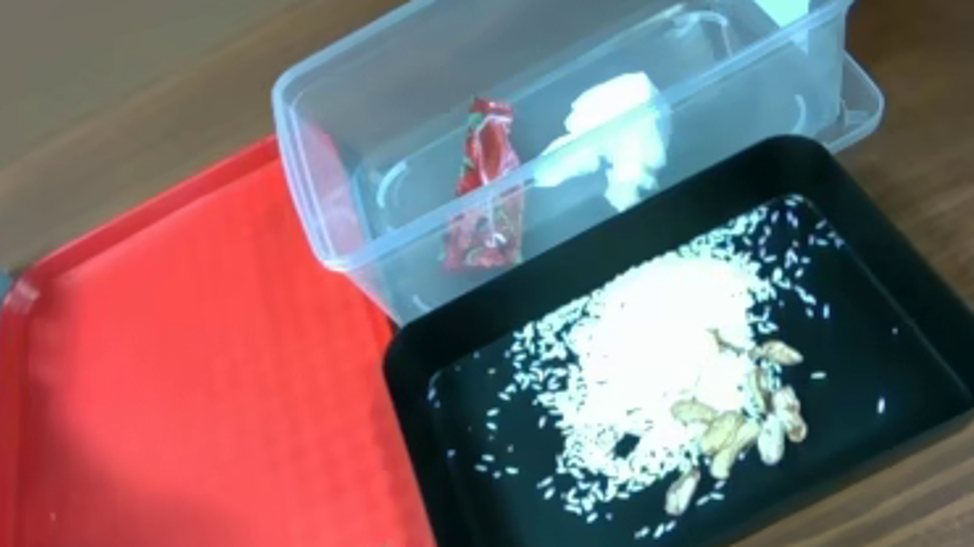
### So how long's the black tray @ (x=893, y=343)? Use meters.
Approximately 0.270 meters.

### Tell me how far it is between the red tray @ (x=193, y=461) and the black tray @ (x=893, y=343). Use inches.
They're about 16.1 inches apart.

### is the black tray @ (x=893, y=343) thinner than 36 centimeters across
yes

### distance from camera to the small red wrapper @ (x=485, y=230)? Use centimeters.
45.4 centimeters, roughly.

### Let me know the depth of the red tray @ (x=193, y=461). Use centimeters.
Depth: 52.6 centimeters.

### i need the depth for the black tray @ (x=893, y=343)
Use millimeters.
Estimated at 422 millimeters.

